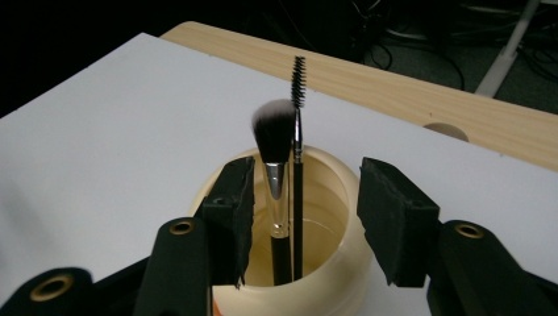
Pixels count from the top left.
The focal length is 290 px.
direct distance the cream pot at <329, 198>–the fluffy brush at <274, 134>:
68 mm
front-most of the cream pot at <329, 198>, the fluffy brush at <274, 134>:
The fluffy brush
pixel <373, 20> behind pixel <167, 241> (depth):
1375 mm
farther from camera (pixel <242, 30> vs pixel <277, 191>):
Pixel <242, 30>
